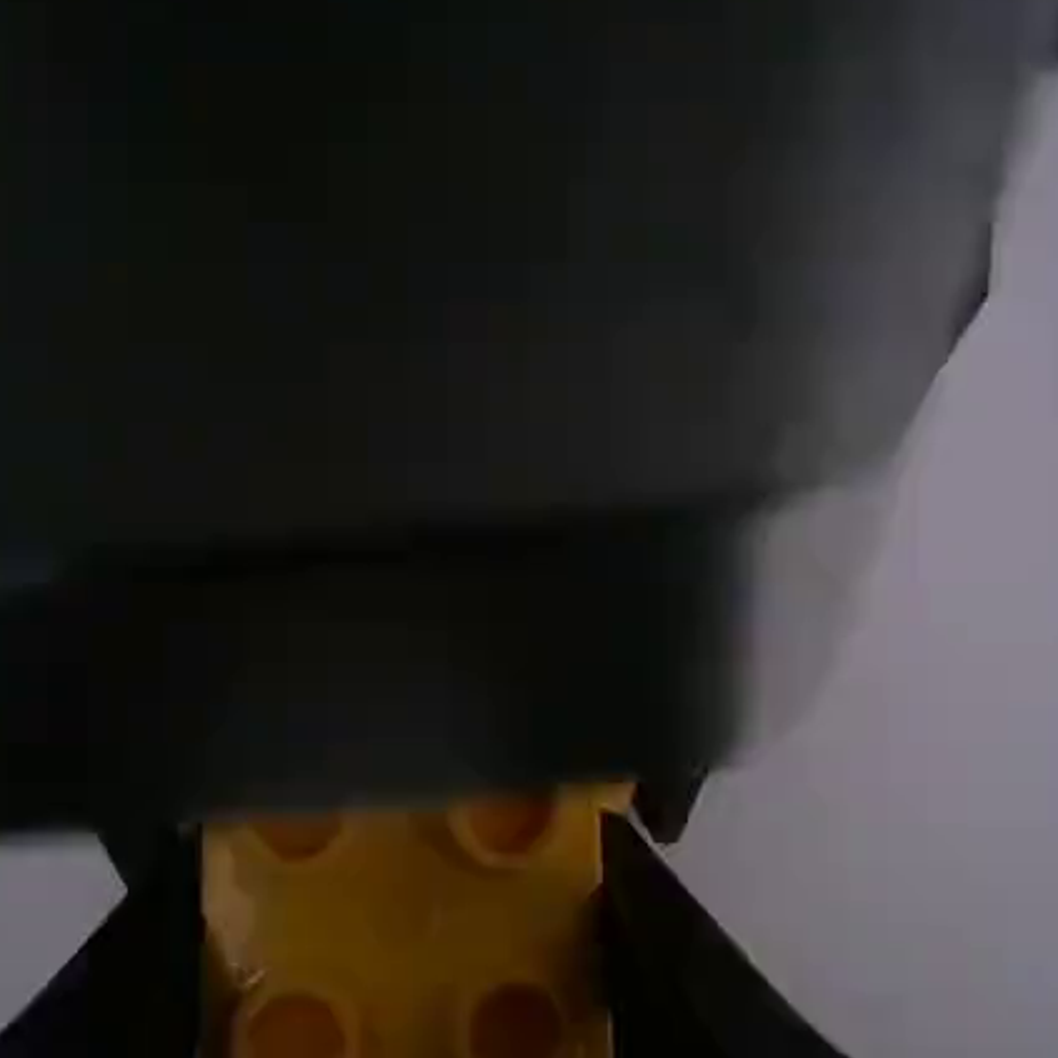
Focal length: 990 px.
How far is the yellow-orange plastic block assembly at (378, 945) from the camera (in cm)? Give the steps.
Real span: about 3.0 cm
Endpoints: (208, 945), (591, 945)
Apparent span = 591 - 208 = 383 px
Depth = focal length * real span / apparent span = 990 * 3.0 / 383 = 7.8 cm
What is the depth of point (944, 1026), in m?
0.126
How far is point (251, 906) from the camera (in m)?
0.076
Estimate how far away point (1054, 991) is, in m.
0.127
